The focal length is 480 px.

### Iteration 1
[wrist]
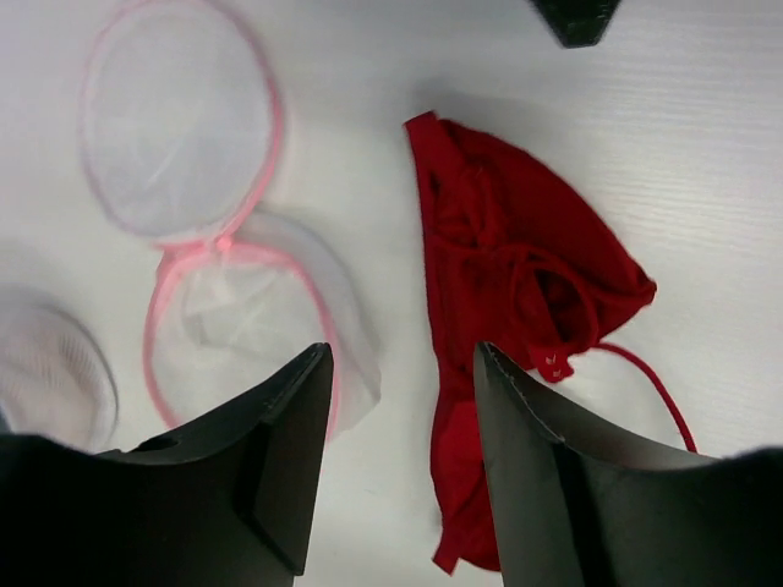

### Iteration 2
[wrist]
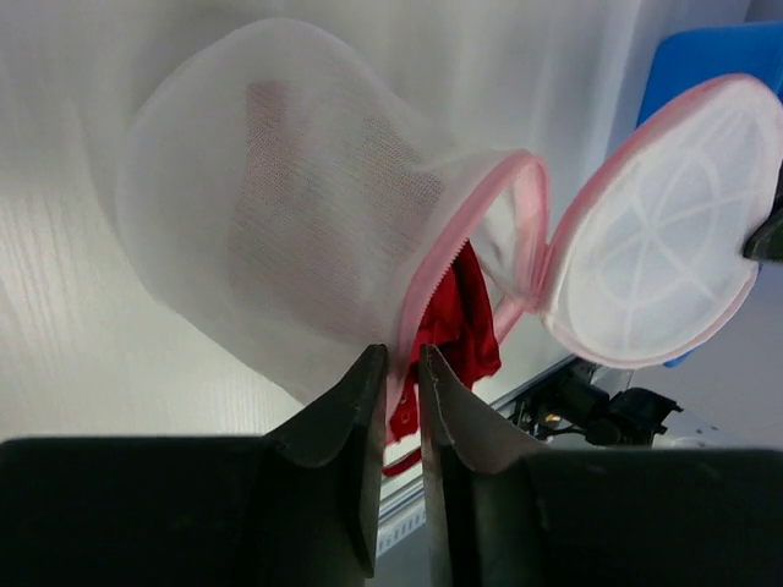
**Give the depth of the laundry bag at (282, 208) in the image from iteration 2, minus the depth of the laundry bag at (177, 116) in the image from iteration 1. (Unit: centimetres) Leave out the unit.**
-15.6

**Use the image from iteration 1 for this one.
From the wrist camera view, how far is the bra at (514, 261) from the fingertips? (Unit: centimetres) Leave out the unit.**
14.0

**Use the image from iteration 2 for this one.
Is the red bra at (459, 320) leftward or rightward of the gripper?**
right

